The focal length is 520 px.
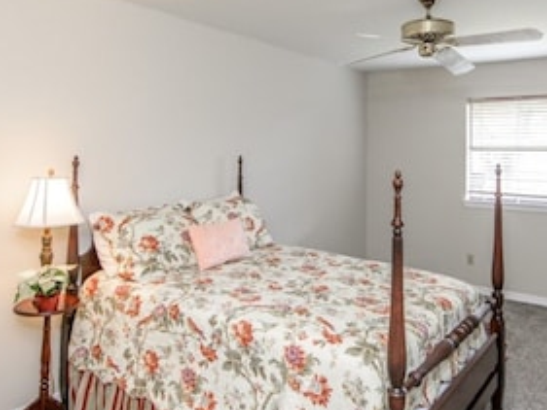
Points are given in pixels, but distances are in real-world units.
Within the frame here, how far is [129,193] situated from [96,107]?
1.88ft

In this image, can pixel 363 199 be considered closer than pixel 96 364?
No

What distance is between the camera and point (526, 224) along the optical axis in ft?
15.9

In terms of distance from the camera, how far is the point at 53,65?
9.90ft

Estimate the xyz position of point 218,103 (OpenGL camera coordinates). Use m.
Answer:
(-0.40, 0.78, -4.01)

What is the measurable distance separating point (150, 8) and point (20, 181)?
1.39 m

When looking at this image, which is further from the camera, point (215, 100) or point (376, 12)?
point (215, 100)

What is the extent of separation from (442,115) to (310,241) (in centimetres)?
193

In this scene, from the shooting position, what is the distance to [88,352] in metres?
2.93

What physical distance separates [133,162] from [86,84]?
0.56 m

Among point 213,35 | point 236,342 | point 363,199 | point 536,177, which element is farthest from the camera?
point 363,199

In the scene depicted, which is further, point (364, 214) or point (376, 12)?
point (364, 214)

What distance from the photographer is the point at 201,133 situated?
3.88m

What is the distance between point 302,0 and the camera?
10.3 ft

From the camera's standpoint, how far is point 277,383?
2083 millimetres

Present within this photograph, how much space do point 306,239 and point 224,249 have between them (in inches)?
70.5

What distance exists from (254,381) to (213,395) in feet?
0.80

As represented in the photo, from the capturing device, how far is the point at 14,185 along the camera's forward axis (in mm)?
2910

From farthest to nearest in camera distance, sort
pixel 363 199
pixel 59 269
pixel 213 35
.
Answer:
pixel 363 199, pixel 213 35, pixel 59 269

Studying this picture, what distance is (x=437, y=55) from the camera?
2.90 m

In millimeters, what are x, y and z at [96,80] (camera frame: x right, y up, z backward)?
(-1054, 758, -3217)

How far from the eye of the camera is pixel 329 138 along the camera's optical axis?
17.2 ft

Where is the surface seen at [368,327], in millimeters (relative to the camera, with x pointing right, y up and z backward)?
(402, -504, -2130)
